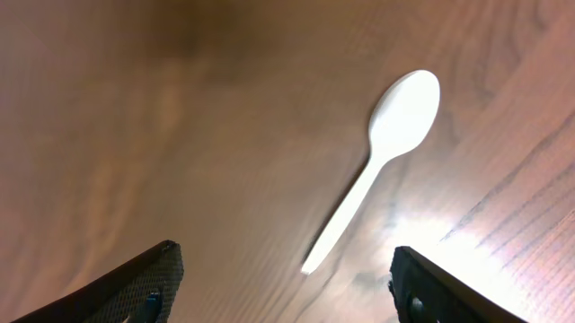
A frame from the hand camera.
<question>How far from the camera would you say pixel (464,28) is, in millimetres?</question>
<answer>Pixel (464,28) sits about 182 millimetres away.</answer>
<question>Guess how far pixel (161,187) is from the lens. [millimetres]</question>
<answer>About 216 millimetres from the camera.</answer>
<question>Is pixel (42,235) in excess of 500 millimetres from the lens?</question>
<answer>Nope.</answer>
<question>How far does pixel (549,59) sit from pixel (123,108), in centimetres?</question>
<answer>They're about 28.4 centimetres apart.</answer>
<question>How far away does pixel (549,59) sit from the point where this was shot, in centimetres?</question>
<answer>18.3 centimetres or so.</answer>
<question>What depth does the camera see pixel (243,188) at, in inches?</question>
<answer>I'd say 8.4 inches.</answer>
